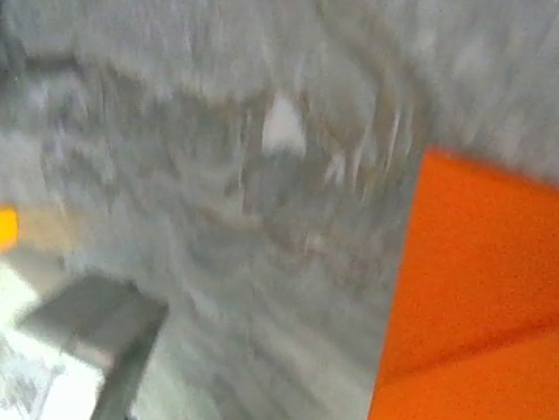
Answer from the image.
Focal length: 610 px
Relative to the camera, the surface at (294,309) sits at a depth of 19 centimetres.
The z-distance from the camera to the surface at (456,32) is 14 centimetres.
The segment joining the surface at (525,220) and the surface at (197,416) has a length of 16 centimetres.
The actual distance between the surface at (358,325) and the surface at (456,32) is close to 8 centimetres.
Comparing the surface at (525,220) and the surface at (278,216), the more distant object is the surface at (278,216).
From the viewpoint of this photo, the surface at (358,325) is 17 centimetres away.
